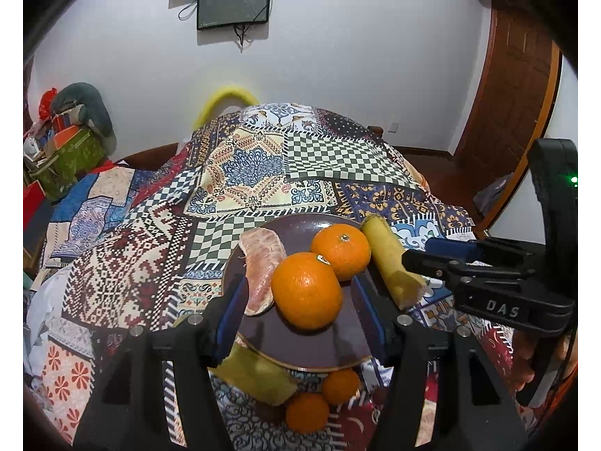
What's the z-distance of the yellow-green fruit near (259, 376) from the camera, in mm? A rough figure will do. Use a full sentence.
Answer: The camera sees the yellow-green fruit near (259, 376) at a depth of 128 mm.
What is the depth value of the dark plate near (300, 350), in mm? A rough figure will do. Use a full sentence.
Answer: By my estimate, the dark plate near (300, 350) is 165 mm from the camera.
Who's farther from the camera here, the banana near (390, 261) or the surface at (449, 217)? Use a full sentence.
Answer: As for the banana near (390, 261) and the surface at (449, 217), the farther away is the surface at (449, 217).
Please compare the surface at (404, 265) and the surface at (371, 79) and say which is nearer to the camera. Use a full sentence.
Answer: Of the surface at (404, 265) and the surface at (371, 79), the shallower in depth is the surface at (404, 265).
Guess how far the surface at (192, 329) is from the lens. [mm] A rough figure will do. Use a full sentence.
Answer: From the lens, the surface at (192, 329) is about 65 mm away.
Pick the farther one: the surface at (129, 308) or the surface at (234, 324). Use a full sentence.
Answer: Checking the surface at (129, 308) against the surface at (234, 324), the farther from the camera turns out to be the surface at (129, 308).
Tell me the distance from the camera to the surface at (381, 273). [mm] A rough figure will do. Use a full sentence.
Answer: The estimated depth of the surface at (381, 273) from the camera is 204 mm.
